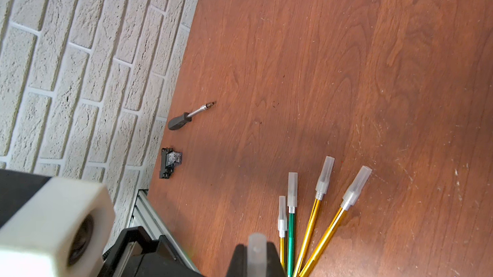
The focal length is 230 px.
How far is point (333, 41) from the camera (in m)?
0.30
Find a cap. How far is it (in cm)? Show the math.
Pixel: (351, 194)
Edges: (343, 208), (368, 167)
Size in pixels = √((368 - 343)² + (208 - 167)²) = 48 px
Physical size ≈ 4.8 cm
Distance = focal length × physical size / size in pixels = 230 × 4.8 / 48 = 23.0 cm
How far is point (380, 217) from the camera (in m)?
0.22
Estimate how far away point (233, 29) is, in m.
0.48
